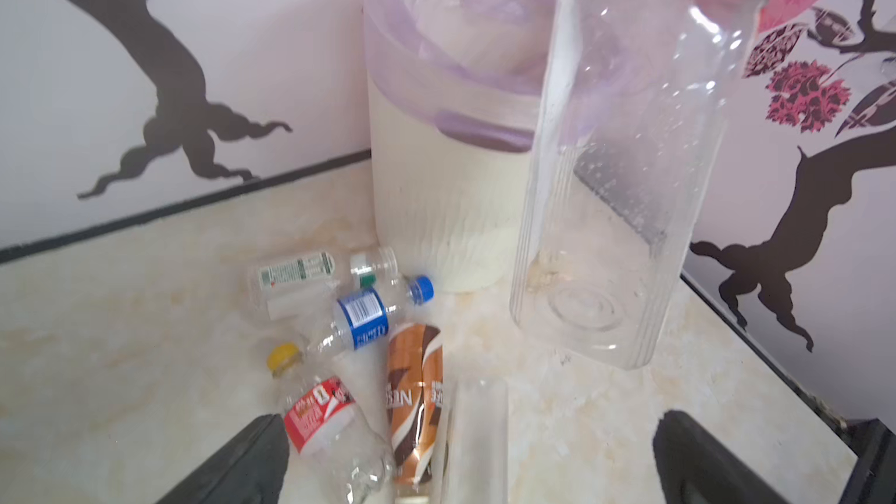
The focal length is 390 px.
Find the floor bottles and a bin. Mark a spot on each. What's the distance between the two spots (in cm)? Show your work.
Floor bottles: pixel (414, 402), depth ≈ 37.4 cm
Bin: pixel (434, 186), depth ≈ 37.6 cm
Gap in the image plane ≈ 19.6 cm
Depth gap = 37.6 - 37.4 = 0.2 cm
Distance = sqrt(gap in the image plane^2 + depth gap^2) = sqrt(19.6^2 + 0.2^2) = 19.6 cm
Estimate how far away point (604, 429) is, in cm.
45.0
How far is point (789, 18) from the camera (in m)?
0.478
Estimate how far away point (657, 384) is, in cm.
50.0
